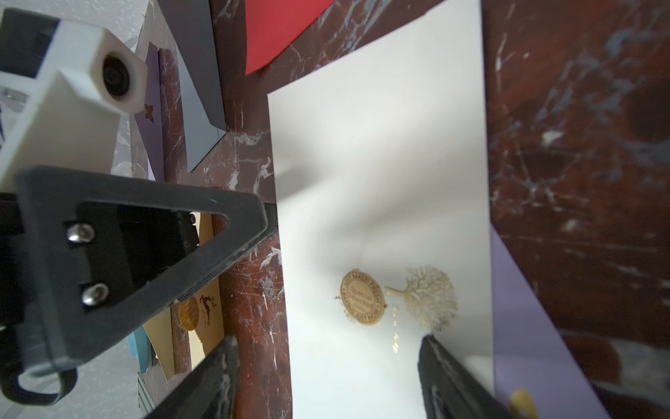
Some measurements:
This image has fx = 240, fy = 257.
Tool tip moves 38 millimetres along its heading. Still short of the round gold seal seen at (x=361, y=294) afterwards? No.
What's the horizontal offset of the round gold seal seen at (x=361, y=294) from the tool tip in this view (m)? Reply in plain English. To be in line with the round gold seal seen at (x=361, y=294), the fingertips should slide 0.016 metres right.
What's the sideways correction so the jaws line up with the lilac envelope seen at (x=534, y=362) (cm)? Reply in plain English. Compared with the fingertips, the lilac envelope seen at (x=534, y=362) sits off to the side by 6.5 centimetres right.
